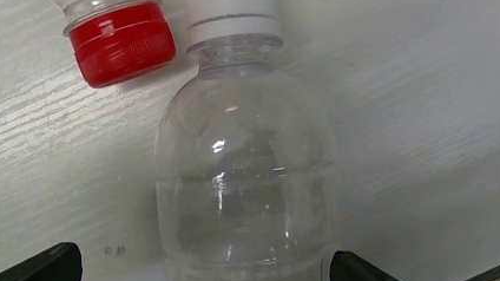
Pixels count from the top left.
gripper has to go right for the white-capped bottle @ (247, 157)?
yes

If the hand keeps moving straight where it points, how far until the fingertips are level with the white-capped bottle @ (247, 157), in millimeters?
Approx. 48 mm.

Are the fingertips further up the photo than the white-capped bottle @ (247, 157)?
No.

